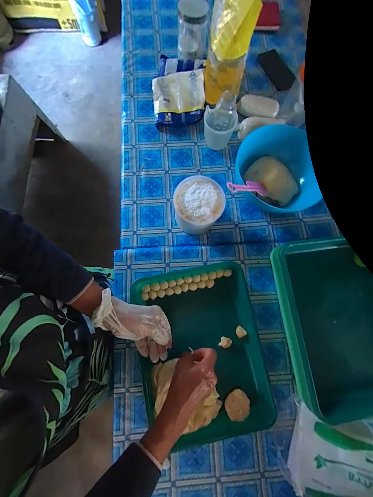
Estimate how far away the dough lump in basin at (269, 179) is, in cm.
56.1
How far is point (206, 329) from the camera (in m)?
0.431
